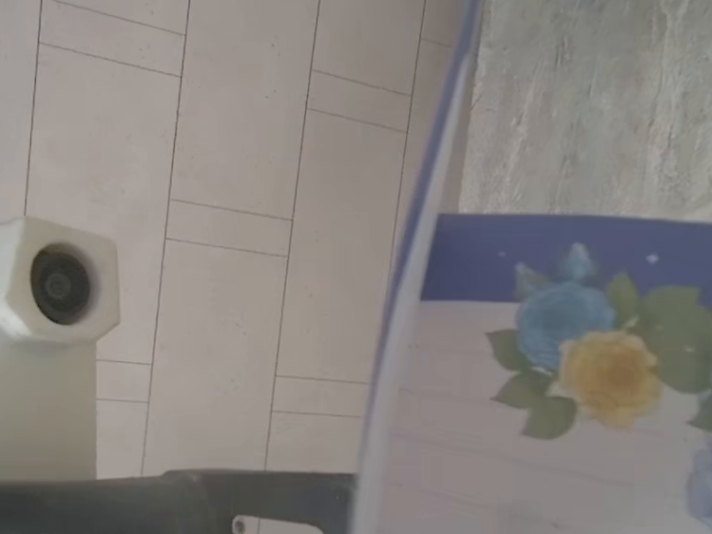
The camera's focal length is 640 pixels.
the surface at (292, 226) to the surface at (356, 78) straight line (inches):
6.7
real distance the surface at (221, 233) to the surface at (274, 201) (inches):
2.6
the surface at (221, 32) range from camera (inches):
26.7
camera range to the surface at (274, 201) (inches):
27.6
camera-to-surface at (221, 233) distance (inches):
26.8
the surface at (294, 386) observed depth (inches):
28.1
